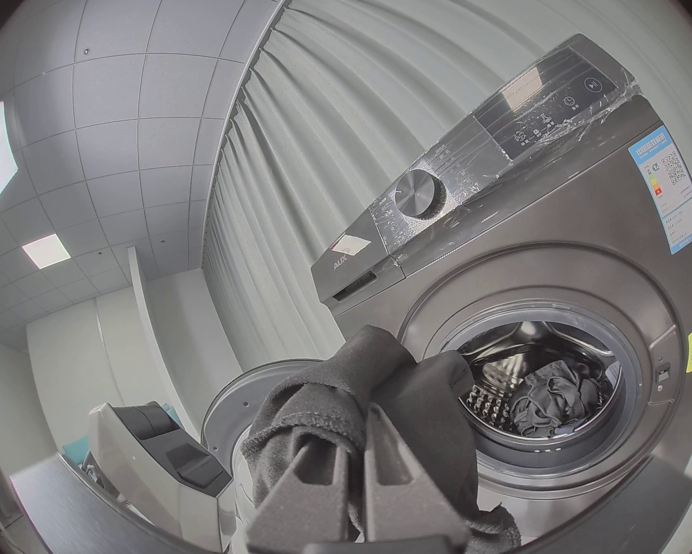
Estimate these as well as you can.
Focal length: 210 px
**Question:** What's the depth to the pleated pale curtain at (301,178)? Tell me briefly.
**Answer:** The pleated pale curtain at (301,178) lies at roughly 48 inches from the camera.

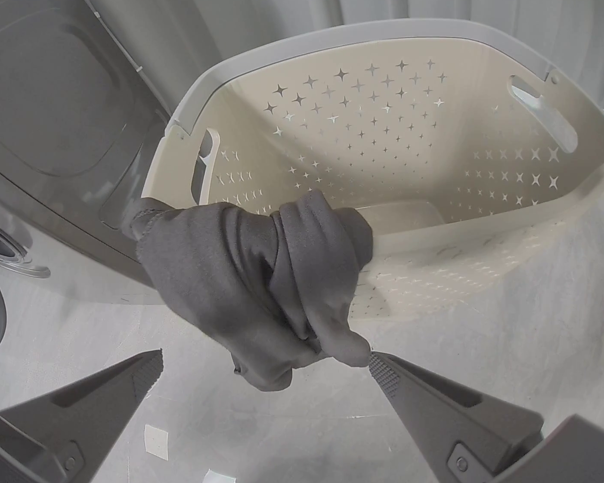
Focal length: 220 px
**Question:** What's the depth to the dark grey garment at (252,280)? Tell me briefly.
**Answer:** The dark grey garment at (252,280) lies at roughly 4 inches from the camera.

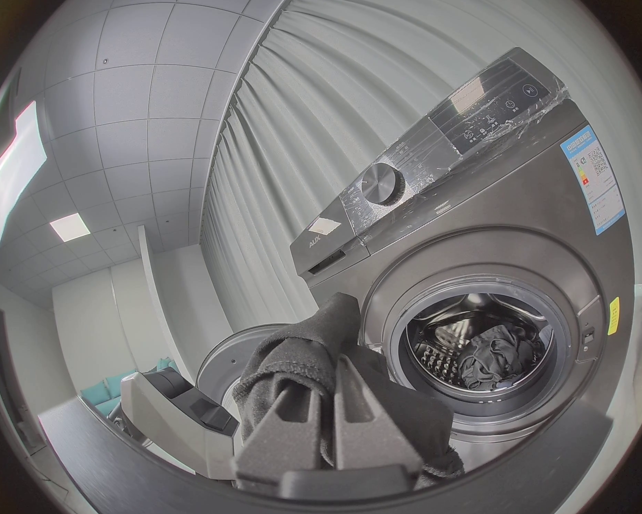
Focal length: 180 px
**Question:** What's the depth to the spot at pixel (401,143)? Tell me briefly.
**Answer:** The spot at pixel (401,143) lies at roughly 8 inches from the camera.

